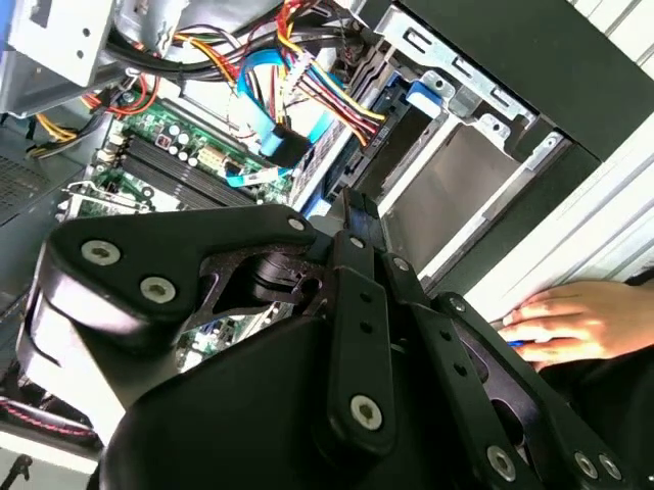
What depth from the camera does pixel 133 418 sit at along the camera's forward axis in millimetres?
56

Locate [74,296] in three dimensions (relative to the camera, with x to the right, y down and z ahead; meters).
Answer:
(-0.041, 0.009, 0.066)

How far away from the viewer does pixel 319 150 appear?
0.851 ft

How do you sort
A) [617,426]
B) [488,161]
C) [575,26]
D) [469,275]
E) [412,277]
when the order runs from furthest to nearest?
[617,426] → [488,161] → [469,275] → [575,26] → [412,277]

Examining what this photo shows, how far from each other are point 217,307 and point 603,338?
17.22 inches

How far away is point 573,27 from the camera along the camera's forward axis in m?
0.158

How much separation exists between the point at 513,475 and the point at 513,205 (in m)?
0.156

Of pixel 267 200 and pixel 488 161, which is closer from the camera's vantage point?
pixel 488 161

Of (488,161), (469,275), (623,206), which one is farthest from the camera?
(623,206)

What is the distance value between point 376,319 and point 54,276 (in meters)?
0.061

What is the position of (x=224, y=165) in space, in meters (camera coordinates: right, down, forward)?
(-0.086, -0.065, 0.342)

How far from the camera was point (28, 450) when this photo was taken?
0.311 metres

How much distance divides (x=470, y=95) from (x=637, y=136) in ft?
0.849

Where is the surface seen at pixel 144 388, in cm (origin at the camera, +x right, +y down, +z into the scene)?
(-3.0, 2.4, 6.7)

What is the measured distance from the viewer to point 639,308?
41.1 centimetres

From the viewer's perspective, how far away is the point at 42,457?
12.40 inches

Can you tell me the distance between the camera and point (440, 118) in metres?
0.195

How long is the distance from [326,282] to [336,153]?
0.121 meters

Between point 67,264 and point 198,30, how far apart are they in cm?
28.0

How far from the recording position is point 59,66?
176mm

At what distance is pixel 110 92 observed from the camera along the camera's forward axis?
28.9 cm

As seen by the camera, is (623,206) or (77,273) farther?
(623,206)

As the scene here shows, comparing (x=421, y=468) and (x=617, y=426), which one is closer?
(x=421, y=468)
